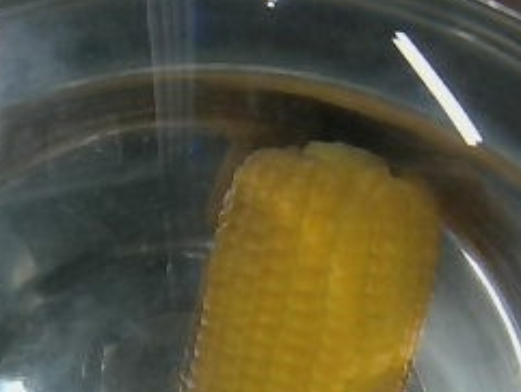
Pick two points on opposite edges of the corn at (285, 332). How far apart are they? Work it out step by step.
Actual size ~ 4.8 cm
Edge pixels: (201, 310), (408, 365)
Apparent size = sqrt((408 - 201)**2 + (365 - 310)**2) = 214 px
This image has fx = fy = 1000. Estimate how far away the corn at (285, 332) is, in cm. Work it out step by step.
Distance from the camera = focal length * actual size / apparent size = 1000 * 4.8 / 214 = 22.4 cm
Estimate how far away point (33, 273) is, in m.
0.269
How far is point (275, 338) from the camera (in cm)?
21.6
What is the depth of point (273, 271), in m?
0.214
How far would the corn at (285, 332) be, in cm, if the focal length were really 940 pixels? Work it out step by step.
Distance from the camera = focal length * actual size / apparent size = 940 * 4.8 / 214 = 21.1 cm
